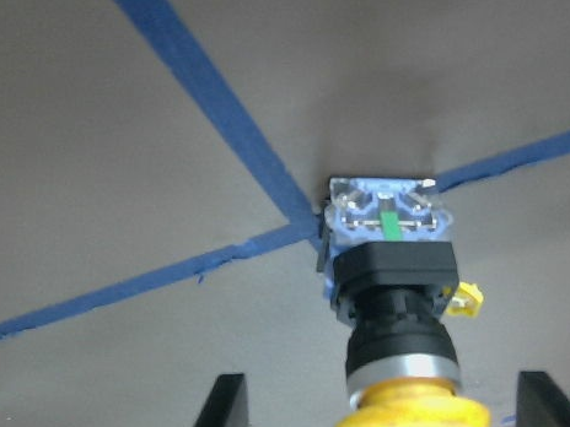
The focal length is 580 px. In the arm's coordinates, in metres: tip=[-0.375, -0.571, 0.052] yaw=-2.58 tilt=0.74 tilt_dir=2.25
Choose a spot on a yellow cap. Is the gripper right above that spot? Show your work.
Yellow cap: pixel (410, 420)
Spot straight below the gripper: (381, 391)
Gap right in the picture ≈ 0.004 m
Gap up in the picture ≈ 0.025 m (as if seen from straight overhead; perspective puts the point's pixel below the landing spot)
Picture right, in the arm's axes = (cos(yaw), sin(yaw)) = (cos(-2.58), sin(-2.58)) = (-0.846, -0.533)
Picture up, in the arm's axes = (-sin(yaw), cos(yaw)) = (0.533, -0.846)
Move = gap right × picture right + gap up × picture up = 0.004 × (-0.846, -0.533) + 0.025 × (0.533, -0.846) = (0.010, -0.023) m
Goal = tip + move = (-0.375, -0.571) + (0.010, -0.023) = (-0.365, -0.594) m
Length of the move = √(0.010² + (-0.023)²) = 0.025 m
Lined up (within 0.02 m)? 0.025 ≥ 0.02, so no
